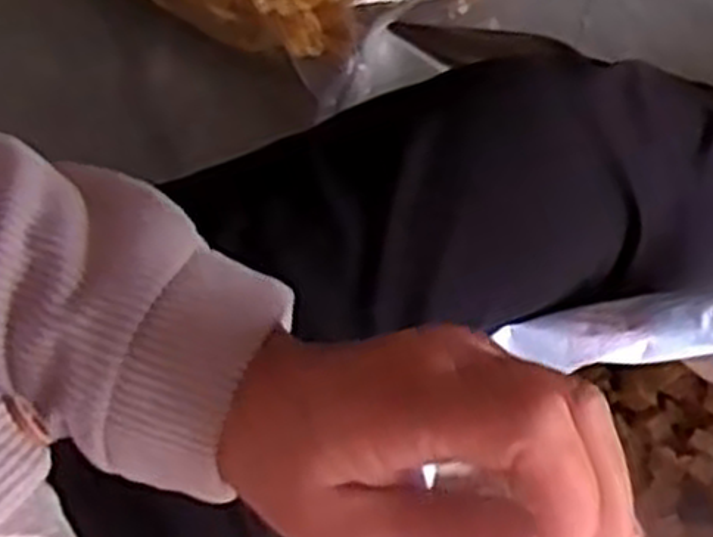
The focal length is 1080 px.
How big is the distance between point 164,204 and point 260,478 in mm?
103

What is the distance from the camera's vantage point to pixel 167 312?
13.73 inches

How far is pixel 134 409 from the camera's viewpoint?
341mm

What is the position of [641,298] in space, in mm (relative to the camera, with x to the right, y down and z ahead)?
(159, 17, 597)

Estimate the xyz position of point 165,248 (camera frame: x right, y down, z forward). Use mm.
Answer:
(-61, -7, 360)

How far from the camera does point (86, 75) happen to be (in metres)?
0.913

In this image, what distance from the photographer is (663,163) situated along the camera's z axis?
0.575 m

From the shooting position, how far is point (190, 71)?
897 millimetres

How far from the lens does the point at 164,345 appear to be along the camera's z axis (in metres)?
0.344

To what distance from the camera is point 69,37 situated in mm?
906

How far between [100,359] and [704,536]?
46.2cm

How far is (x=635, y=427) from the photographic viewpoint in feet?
2.304

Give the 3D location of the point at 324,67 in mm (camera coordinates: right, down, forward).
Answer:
(-24, -155, 825)

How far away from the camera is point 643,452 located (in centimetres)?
69.9
